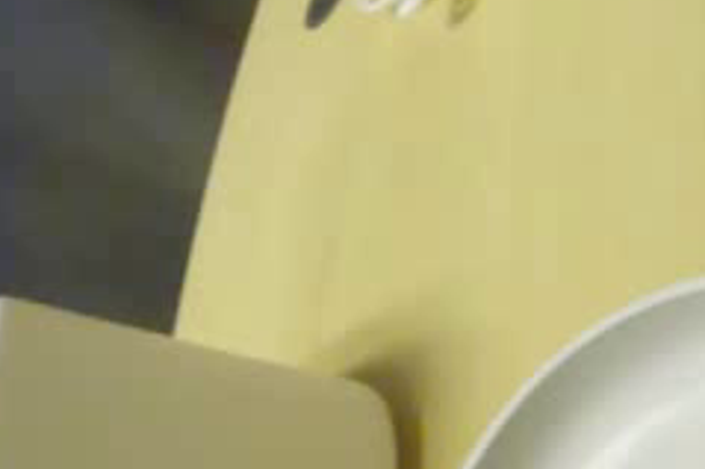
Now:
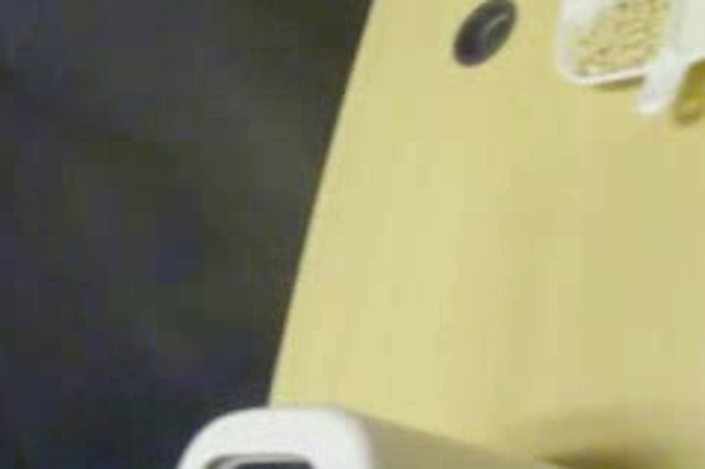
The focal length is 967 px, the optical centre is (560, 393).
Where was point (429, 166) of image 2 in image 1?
[281, 127]
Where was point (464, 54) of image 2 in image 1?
[313, 18]
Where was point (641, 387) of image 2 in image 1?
[409, 286]
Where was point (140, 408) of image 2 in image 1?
hidden
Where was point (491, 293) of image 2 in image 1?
[313, 229]
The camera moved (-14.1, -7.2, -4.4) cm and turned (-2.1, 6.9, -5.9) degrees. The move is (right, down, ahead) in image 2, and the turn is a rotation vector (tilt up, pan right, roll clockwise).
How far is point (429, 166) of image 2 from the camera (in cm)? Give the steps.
In image 1: (281, 127)
Lens distortion: too large to triangulate
Estimated depth ~ 59.6 cm
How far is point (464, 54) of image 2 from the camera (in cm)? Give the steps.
In image 1: (313, 18)
Lens distortion: too large to triangulate
Estimated depth ~ 61.4 cm
